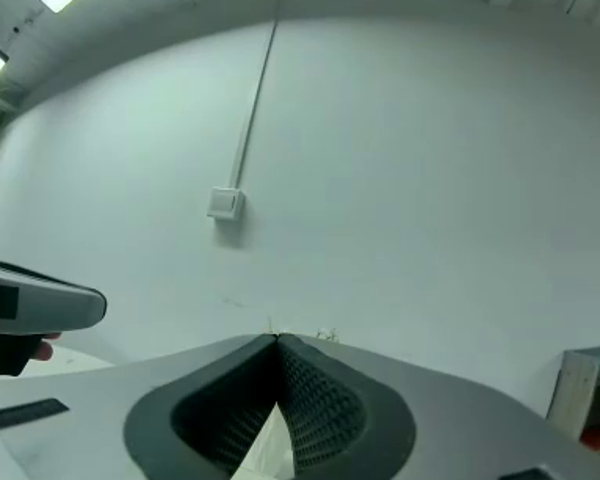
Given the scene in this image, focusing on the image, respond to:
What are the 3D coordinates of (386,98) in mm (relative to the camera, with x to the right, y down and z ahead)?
(267, -421, 628)

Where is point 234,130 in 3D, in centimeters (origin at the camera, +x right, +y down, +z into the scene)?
(-21.2, -35.5, 70.5)

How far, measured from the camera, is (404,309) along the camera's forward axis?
54.2 cm

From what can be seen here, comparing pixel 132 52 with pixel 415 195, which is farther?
pixel 132 52

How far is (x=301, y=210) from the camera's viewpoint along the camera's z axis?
2.046ft

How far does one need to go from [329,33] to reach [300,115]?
40.4 cm

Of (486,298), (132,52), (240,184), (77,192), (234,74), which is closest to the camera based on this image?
(486,298)

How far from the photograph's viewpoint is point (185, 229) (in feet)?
2.234

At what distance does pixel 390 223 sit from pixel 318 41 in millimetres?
712

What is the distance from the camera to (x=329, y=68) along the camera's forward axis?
67.9 centimetres

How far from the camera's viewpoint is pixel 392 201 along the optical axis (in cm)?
58.5

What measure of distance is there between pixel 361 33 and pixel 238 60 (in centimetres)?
47.7

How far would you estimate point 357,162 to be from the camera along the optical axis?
2.021 feet

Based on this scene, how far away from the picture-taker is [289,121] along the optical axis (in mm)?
673

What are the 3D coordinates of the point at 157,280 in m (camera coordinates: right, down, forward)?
(-0.450, 0.133, 0.673)

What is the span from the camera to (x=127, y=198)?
75.3 centimetres

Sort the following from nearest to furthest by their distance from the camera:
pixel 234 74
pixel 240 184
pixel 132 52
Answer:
1. pixel 240 184
2. pixel 234 74
3. pixel 132 52

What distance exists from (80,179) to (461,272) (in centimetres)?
152.2

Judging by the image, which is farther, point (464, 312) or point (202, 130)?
point (202, 130)

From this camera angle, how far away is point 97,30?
101.8 centimetres

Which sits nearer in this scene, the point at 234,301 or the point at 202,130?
the point at 234,301

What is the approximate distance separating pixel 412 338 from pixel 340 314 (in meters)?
0.183

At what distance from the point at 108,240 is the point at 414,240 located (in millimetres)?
1024
